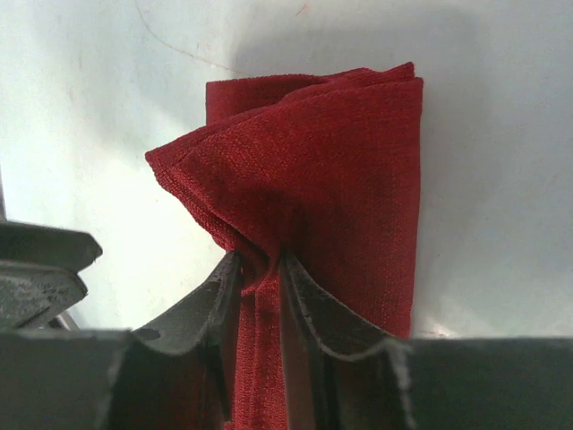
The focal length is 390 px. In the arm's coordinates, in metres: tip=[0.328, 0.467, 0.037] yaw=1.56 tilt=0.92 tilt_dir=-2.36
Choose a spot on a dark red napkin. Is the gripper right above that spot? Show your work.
Dark red napkin: pixel (293, 175)
Going straight down, the gripper lands at: (259, 258)
Error right in the picture ≈ 0.016 m
Error up in the picture ≈ 0.035 m
Picture right, in the arm's axes = (cos(yaw), sin(yaw)) = (cos(1.56), sin(1.56)) = (0.011, 1.000)
Picture up, in the arm's axes = (-sin(yaw), cos(yaw)) = (-1.000, 0.011)
Move = error right × picture right + error up × picture up = 0.016 × (0.011, 1.000) + 0.035 × (-1.000, 0.011) = (-0.035, 0.016) m
New position = tip + move = (0.328, 0.467) + (-0.035, 0.016) = (0.293, 0.483) m
Distance to move = √((-0.035)² + 0.016²) = 0.038 m
Lined up (within 0.02 m)? 0.038 ≥ 0.02, so no
